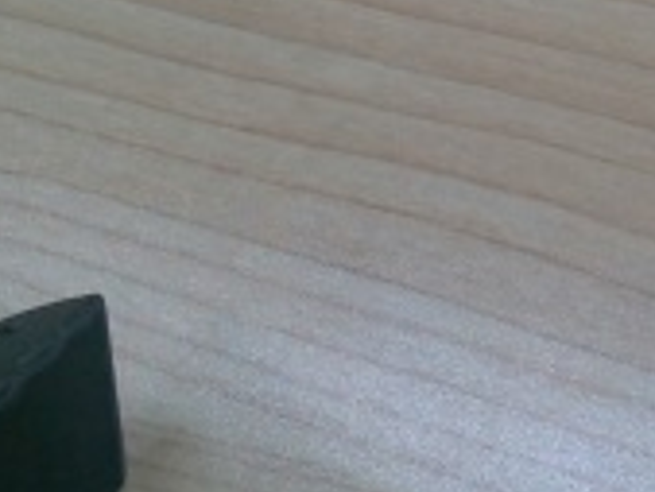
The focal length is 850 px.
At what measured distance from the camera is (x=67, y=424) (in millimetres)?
78

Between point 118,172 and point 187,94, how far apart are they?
0.63 inches

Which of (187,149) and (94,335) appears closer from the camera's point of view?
(94,335)

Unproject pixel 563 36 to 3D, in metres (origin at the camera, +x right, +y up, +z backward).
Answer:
(0.036, 0.032, -0.127)

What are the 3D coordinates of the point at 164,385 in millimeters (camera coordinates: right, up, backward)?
(-20, -17, -106)

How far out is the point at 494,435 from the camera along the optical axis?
98 millimetres

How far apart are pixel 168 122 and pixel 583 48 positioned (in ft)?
0.206

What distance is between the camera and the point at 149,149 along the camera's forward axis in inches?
4.90

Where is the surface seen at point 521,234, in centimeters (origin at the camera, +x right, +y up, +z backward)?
(2.6, 0.2, -11.1)

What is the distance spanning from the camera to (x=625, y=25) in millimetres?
127

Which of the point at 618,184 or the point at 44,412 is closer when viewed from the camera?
the point at 44,412

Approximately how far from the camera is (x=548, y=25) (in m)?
0.129

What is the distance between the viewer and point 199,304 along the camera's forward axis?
111 millimetres

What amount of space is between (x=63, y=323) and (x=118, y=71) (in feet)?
0.205

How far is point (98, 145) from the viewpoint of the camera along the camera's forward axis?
0.412 ft

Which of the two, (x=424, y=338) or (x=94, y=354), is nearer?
(x=94, y=354)

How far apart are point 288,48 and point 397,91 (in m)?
0.019

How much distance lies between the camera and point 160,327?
0.360 feet

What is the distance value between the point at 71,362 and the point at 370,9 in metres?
0.079

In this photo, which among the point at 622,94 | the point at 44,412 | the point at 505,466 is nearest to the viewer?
the point at 44,412

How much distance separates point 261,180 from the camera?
0.393 ft

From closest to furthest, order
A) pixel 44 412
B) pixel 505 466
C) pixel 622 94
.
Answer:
pixel 44 412
pixel 505 466
pixel 622 94
